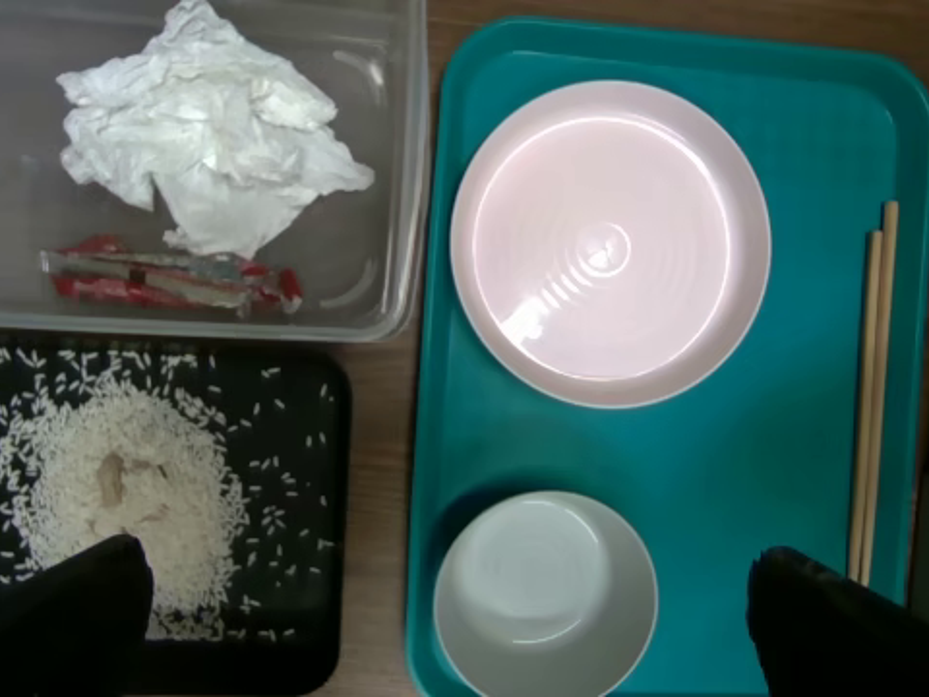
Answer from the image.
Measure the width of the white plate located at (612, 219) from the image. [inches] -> It measures about 7.3 in.
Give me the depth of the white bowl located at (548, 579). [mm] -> The camera is 376 mm from the white bowl located at (548, 579).
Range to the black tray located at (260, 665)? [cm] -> Somewhere near 36.5 cm.
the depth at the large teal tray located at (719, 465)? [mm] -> It's 388 mm away.
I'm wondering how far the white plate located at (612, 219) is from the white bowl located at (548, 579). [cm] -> Somewhere around 21.9 cm.
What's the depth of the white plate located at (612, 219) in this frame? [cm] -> Somewhere near 37.7 cm.
